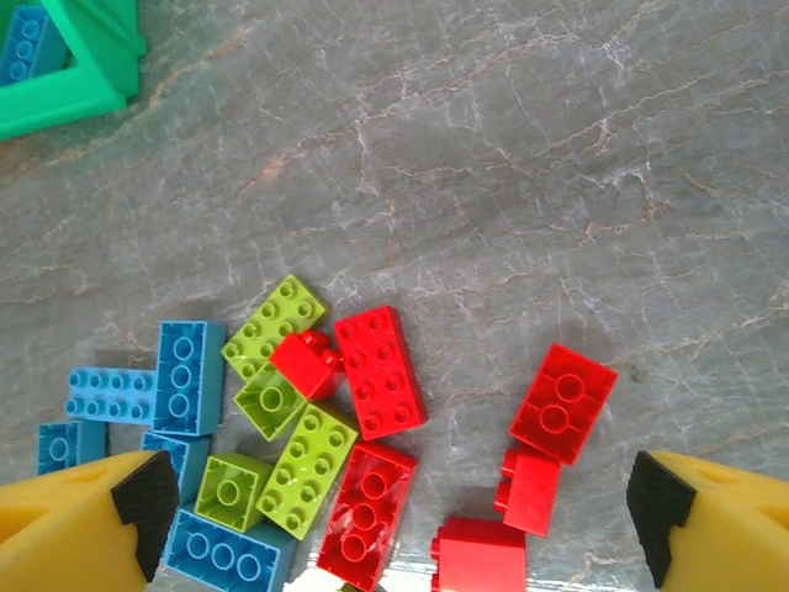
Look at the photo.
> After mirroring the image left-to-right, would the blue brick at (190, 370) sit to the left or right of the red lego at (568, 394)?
Right
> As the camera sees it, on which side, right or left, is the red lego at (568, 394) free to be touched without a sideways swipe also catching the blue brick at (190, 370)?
Right
